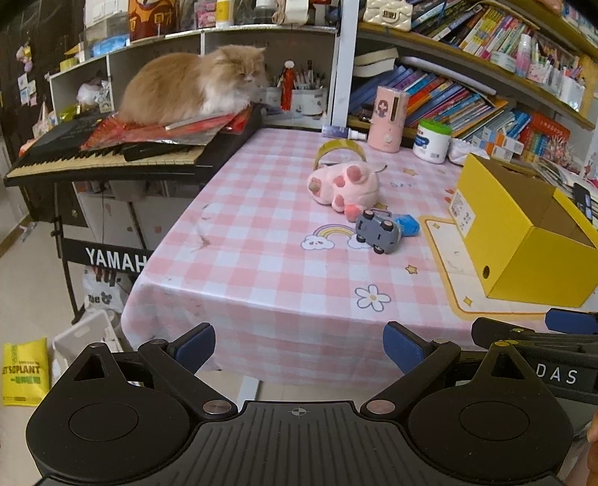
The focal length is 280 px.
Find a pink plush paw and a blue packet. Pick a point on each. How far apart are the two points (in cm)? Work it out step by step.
Pink plush paw: pixel (346, 185), depth ≈ 37.7 cm
Blue packet: pixel (408, 225), depth ≈ 37.2 cm
Offset in the image plane ≈ 10.4 cm
Depth offset = 37.7 − 37.2 = 0.5 cm
Total distance = √(offset in the image plane² + depth offset²) = √(10.4² + 0.5²) = 10.4 cm
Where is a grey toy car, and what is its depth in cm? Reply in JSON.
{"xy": [378, 231], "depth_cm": 33.9}
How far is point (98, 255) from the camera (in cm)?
87.7
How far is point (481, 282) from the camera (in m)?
0.32
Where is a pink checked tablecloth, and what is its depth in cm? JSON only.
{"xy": [262, 239], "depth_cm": 35.6}
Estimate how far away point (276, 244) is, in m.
0.35
